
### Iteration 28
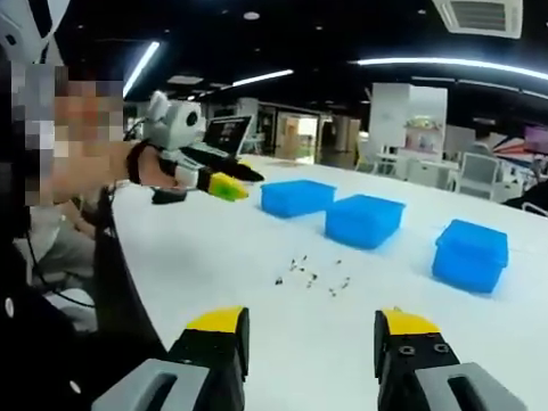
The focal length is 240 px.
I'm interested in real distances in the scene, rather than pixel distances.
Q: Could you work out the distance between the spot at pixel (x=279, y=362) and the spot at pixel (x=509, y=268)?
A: 432 millimeters.
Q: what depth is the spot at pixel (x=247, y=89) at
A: 4587 millimeters.
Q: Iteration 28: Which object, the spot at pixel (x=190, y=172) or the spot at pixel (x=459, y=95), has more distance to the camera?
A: The spot at pixel (x=459, y=95).

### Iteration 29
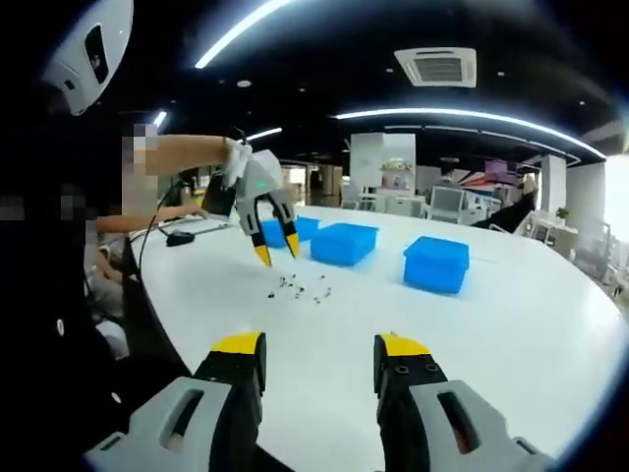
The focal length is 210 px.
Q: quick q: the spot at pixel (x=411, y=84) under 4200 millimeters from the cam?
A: Yes.

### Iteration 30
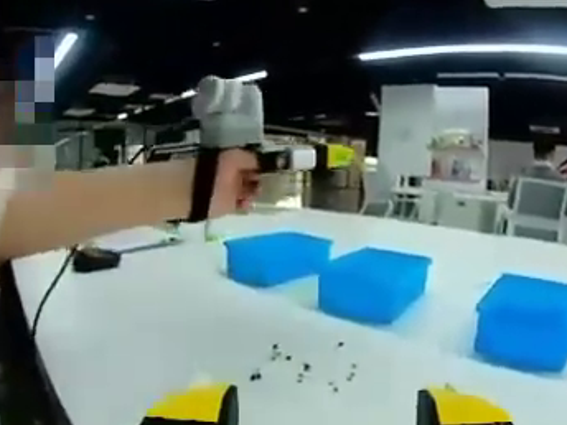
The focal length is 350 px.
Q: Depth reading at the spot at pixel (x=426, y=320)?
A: 402 millimeters.
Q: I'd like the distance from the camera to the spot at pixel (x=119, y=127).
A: 4734 millimeters.
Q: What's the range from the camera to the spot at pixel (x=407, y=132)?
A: 4311 millimeters.

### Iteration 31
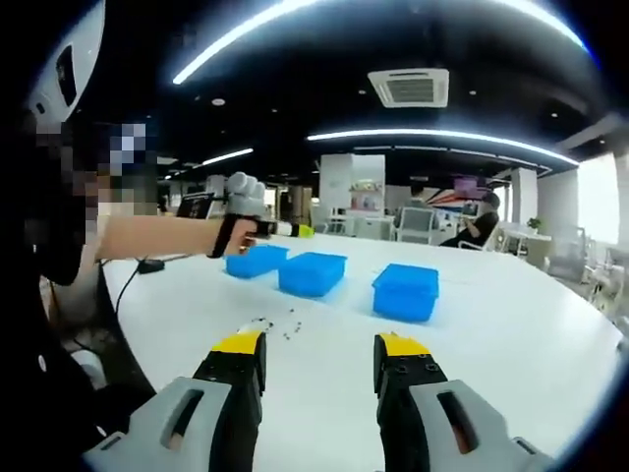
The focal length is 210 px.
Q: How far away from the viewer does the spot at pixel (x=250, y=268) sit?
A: 505 millimeters.
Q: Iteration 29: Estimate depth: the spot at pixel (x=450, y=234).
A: 708 millimeters.

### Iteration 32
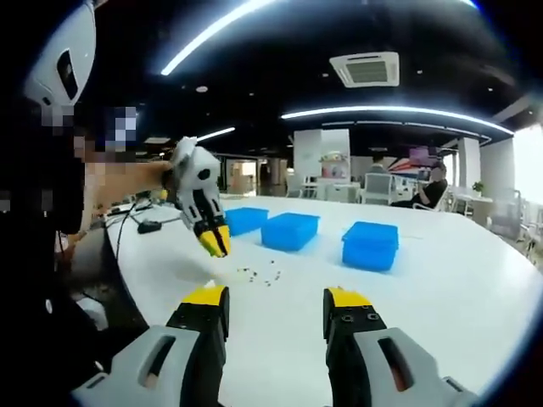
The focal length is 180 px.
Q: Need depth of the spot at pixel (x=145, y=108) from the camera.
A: 2695 millimeters.
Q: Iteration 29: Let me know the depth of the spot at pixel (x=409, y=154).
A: 3611 millimeters.
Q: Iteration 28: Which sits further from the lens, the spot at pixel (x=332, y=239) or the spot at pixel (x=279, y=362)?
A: The spot at pixel (x=332, y=239).
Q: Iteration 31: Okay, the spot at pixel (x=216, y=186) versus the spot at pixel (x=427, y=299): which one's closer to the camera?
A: The spot at pixel (x=427, y=299).
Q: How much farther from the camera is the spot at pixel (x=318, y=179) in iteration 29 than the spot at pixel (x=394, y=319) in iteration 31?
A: 4101 millimeters.
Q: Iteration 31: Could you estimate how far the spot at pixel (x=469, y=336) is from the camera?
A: 243 millimeters.
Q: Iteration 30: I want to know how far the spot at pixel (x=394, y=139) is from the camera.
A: 4403 millimeters.
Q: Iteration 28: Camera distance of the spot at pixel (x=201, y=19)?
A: 2538 millimeters.
